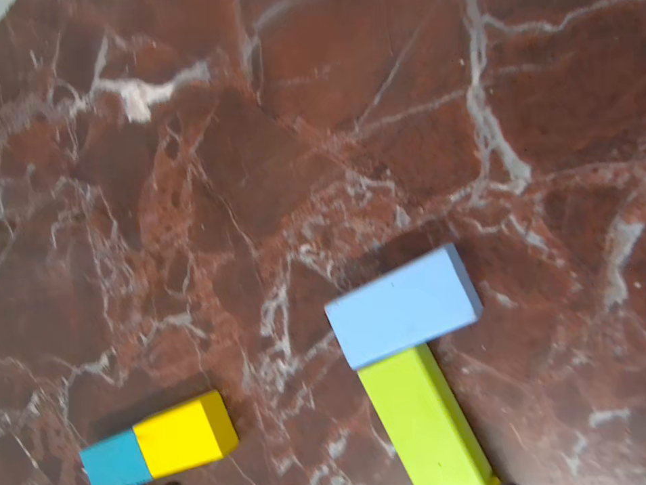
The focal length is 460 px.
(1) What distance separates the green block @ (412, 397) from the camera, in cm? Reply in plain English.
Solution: The green block @ (412, 397) lies at roughly 19.1 cm from the camera.
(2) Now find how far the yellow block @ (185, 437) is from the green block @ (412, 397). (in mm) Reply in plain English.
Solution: As the crow flies, the green block @ (412, 397) to the yellow block @ (185, 437) is 136 mm.
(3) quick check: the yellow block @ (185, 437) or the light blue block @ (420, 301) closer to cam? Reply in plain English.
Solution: In the comparison between the yellow block @ (185, 437) and the light blue block @ (420, 301), the closer to the camera is the light blue block.
